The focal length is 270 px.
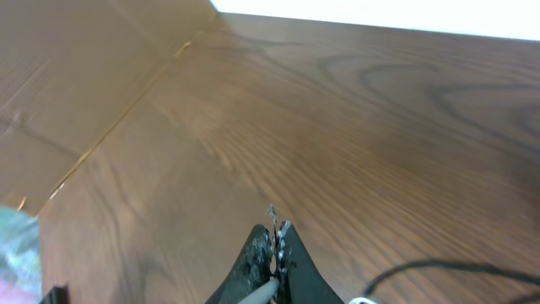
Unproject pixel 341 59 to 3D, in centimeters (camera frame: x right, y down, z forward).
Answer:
(12.8, -15.8, 47.4)

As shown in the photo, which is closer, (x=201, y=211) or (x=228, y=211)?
(x=228, y=211)

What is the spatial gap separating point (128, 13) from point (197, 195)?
56.6 centimetres

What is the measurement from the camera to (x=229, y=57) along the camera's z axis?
2.202ft

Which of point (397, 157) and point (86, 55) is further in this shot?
point (86, 55)

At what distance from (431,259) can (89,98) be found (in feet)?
2.800

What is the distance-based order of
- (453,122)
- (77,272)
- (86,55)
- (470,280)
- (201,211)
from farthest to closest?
(86,55) → (77,272) → (201,211) → (453,122) → (470,280)

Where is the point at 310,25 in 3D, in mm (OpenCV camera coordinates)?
(91, -261, 571)

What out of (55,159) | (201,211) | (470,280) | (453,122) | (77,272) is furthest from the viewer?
(55,159)

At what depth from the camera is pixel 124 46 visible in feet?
2.462

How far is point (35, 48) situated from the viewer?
2.128ft

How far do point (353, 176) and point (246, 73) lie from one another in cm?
35.4

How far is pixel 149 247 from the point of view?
476mm

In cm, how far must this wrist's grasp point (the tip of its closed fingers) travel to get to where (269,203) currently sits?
30.4

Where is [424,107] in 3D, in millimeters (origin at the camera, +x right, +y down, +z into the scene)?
(203, -56, 352)

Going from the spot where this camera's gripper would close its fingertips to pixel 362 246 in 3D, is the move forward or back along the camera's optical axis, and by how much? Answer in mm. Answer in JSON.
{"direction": "forward", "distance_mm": 210}

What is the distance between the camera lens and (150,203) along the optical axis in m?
0.536

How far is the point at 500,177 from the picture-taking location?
0.273 metres

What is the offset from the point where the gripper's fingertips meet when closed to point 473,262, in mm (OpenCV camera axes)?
(191, 68, 156)

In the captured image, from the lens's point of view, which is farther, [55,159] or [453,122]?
[55,159]

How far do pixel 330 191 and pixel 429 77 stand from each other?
0.206m

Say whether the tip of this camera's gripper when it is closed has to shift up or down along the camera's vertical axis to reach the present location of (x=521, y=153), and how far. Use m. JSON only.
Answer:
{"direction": "up", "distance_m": 0.032}

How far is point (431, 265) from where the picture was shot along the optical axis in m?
0.264

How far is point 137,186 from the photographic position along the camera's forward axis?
23.19 inches

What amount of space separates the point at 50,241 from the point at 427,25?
90.9 centimetres

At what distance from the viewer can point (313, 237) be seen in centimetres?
33.8

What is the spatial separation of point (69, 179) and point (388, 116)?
854mm
